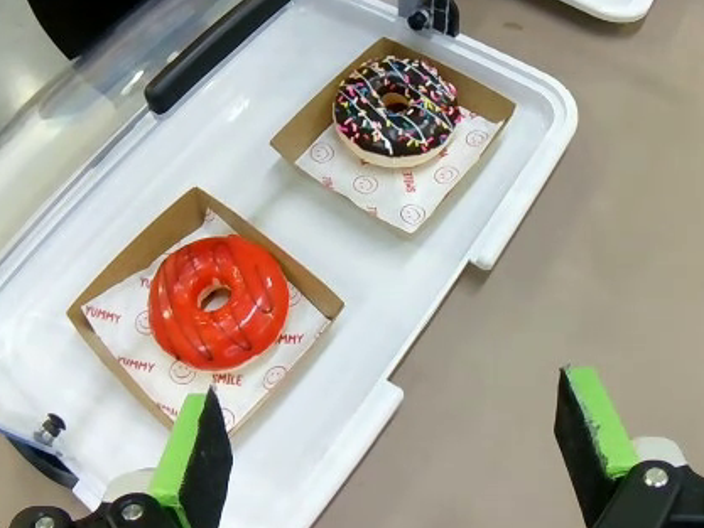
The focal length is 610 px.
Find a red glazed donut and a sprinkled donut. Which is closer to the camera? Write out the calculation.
Red glazed donut: at (216, 339), depth: about 35.8 cm
Sprinkled donut: at (397, 113), depth: about 44.4 cm
Depths: 35.8 < 44.4
Answer: red glazed donut
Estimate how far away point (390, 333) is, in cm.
39.5
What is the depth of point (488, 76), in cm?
49.2
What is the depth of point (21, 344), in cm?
38.5
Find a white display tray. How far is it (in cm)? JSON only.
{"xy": [22, 358], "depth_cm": 37.9}
